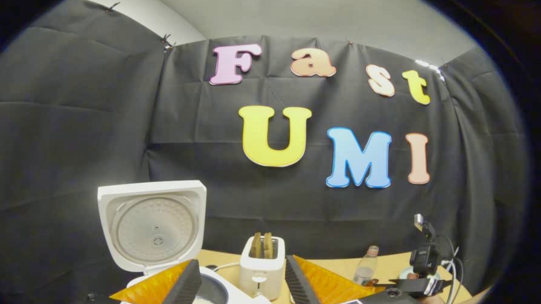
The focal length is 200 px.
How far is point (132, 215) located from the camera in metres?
0.30

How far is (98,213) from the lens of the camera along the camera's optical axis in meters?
0.56

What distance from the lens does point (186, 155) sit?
934 millimetres

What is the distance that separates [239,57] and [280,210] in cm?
103.9

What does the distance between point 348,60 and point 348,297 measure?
1.28 meters

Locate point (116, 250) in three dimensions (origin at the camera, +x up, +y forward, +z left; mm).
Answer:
(-240, 269, 338)

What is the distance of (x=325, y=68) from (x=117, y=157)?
1243 mm

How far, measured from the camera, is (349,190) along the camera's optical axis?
90.9cm

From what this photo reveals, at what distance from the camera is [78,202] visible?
0.47 m

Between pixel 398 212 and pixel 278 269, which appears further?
pixel 398 212

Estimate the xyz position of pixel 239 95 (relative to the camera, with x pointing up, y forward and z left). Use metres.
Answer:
(0.355, 0.998, 0.158)

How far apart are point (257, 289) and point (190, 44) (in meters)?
1.56

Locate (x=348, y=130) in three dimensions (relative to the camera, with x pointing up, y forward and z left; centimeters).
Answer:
(13.6, 94.9, -41.0)

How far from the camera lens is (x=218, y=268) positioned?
634mm

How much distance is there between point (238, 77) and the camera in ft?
3.34

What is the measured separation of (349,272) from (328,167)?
571mm

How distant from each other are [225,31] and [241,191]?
2.73m

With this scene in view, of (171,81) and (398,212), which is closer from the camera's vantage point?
(398,212)

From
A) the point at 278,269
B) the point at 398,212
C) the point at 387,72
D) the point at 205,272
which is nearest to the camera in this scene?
the point at 205,272

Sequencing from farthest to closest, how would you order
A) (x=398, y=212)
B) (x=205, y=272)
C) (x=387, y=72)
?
(x=387, y=72)
(x=398, y=212)
(x=205, y=272)

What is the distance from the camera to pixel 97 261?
467 mm

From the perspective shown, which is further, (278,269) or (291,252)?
(291,252)

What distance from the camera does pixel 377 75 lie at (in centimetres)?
98.7
